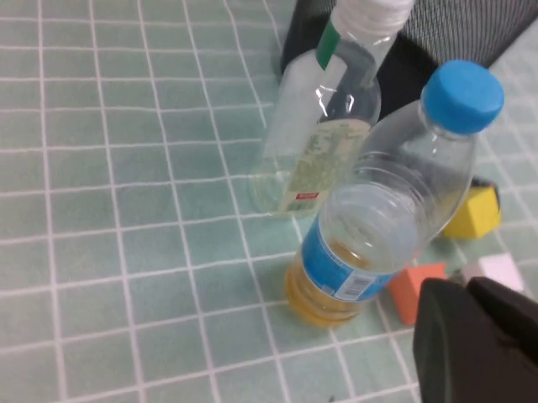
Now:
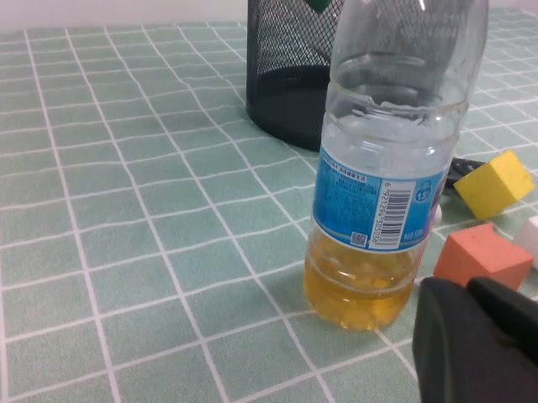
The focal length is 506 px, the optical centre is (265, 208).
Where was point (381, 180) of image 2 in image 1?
[352, 269]
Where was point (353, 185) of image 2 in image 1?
[332, 263]
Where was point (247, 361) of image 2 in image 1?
[229, 338]
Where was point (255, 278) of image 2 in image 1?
[249, 262]
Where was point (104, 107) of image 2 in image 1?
[148, 31]
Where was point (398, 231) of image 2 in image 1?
[358, 294]
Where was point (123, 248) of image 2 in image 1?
[150, 212]
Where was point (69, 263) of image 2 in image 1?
[105, 218]
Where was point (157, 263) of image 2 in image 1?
[174, 232]
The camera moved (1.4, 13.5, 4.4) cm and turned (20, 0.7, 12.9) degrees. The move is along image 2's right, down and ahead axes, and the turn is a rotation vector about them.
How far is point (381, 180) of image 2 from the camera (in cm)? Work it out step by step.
Same point in image 1: (352, 269)
Lens distortion: small
Corrected for the turn = (352, 269) rotated by (-20, -0.7, -12.9) degrees = (388, 438)
Shift in y = 438 - 180 = 258 px
Pixels from centre = 438 - 208 = 230 px
Depth = (focal length * move down - pixels from centre * move ahead) / shift = (506 * 13.5 - 230 * 4.4) / 258 = (6831 - 1012) / 258 = 5819 / 258 = 22.6 cm
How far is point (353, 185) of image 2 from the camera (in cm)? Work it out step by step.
Same point in image 1: (332, 263)
Lens distortion: small
Corrected for the turn = (332, 263) rotated by (-20, -0.7, -12.9) degrees = (365, 437)
Shift in y = 437 - 185 = 252 px
Pixels from centre = 437 - 208 = 229 px
Depth = (focal length * move down - pixels from centre * move ahead) / shift = (506 * 13.5 - 229 * 4.4) / 252 = (6831 - 1007.6) / 252 = 5823.4 / 252 = 23.1 cm
